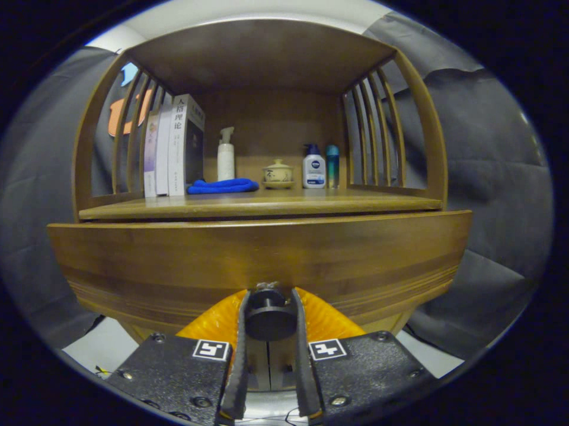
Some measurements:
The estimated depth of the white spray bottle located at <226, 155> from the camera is 17.3 in.
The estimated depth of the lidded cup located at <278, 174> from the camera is 17.4 in.
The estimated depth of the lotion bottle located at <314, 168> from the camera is 19.3 in.
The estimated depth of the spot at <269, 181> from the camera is 17.7 in.
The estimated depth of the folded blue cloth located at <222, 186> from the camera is 14.6 in.
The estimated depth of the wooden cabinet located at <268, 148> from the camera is 19.7 in.
